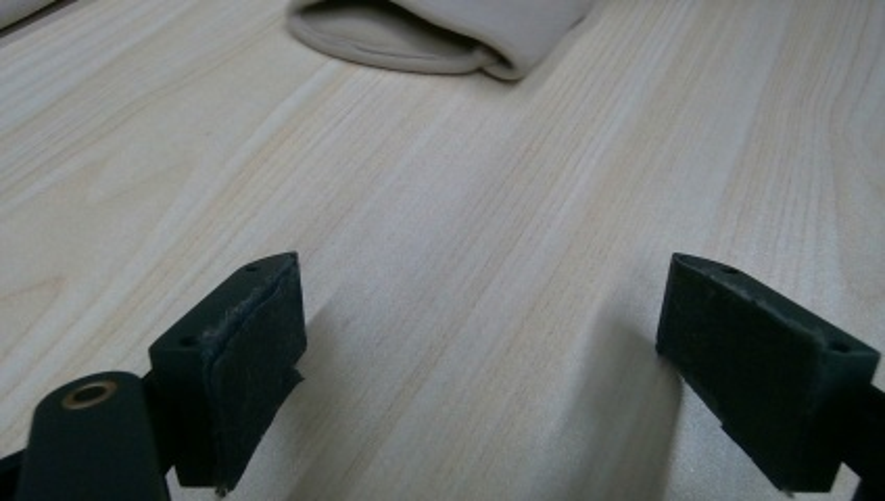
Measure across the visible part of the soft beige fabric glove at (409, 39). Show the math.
Physical size ≈ 8.8 cm
Opposite edges: (299, 39), (560, 39)
Apparent size = 560 − 299 = 261 px
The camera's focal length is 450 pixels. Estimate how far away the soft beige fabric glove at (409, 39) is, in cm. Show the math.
Distance = focal length × physical size / apparent size = 450 × 8.8 / 261 = 15.2 cm
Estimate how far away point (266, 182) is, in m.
0.125
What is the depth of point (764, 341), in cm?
6.4
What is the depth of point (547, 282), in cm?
11.1
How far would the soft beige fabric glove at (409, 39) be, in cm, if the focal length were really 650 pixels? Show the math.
Distance = focal length × physical size / apparent size = 650 × 8.8 / 261 = 21.9 cm
